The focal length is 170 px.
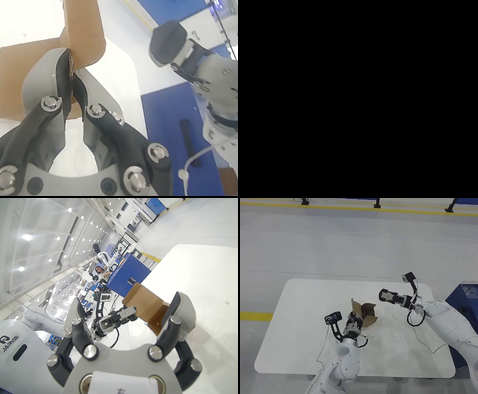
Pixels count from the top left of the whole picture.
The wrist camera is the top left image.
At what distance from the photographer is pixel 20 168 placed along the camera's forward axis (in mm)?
61

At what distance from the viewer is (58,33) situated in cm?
39.6

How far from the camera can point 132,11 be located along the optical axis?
11.111 feet

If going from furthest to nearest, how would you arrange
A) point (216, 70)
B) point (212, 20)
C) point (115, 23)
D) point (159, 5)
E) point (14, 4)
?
1. point (212, 20)
2. point (159, 5)
3. point (115, 23)
4. point (14, 4)
5. point (216, 70)

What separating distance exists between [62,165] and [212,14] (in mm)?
4572

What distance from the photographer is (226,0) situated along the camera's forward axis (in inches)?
188.75

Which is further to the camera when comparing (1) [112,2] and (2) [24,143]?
(1) [112,2]

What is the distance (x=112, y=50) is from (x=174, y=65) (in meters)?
0.411

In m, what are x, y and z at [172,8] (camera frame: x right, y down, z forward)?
(1.108, -1.816, 3.625)

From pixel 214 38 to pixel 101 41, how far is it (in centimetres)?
521.9

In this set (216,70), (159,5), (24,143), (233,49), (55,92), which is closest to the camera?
(24,143)

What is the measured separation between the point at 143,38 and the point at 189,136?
3.041 metres

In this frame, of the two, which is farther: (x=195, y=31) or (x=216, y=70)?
(x=195, y=31)

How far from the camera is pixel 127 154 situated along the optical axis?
77mm

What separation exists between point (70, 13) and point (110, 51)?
0.484m

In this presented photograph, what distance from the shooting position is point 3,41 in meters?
0.262

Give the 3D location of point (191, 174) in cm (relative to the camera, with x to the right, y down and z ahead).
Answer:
(20.4, 21.8, 60.2)

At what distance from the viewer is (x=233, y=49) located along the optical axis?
200.66 inches

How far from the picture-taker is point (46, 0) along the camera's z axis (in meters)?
0.385

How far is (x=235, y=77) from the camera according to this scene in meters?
0.223

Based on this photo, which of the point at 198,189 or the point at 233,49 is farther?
the point at 233,49

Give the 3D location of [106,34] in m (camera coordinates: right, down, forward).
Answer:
(-0.146, -0.810, 2.188)

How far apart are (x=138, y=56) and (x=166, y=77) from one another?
1091mm
